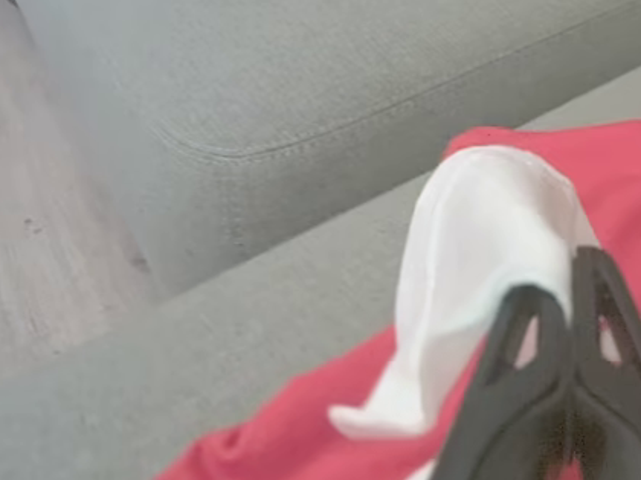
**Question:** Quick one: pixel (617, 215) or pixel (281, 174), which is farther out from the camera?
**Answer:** pixel (281, 174)

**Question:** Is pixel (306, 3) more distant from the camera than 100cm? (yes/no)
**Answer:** no

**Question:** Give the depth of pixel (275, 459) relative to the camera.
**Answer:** 22.8cm

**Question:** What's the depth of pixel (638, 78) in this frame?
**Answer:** 38.5cm

